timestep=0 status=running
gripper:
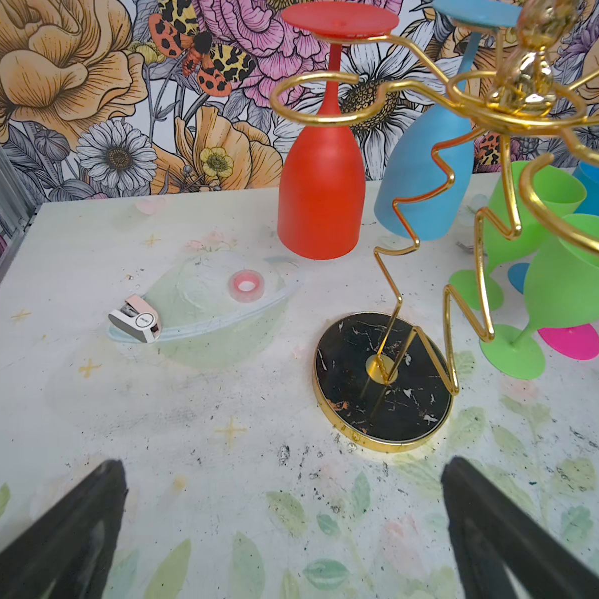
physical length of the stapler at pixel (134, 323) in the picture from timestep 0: 6.3 centimetres
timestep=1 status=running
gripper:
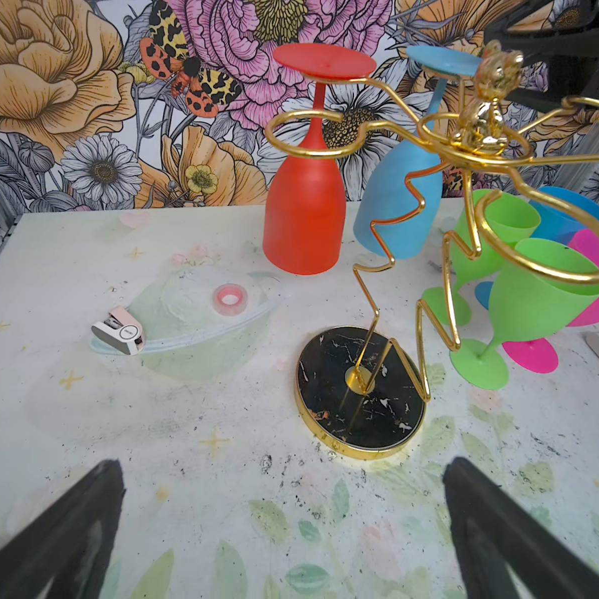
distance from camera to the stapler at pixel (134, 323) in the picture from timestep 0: 40.6 centimetres
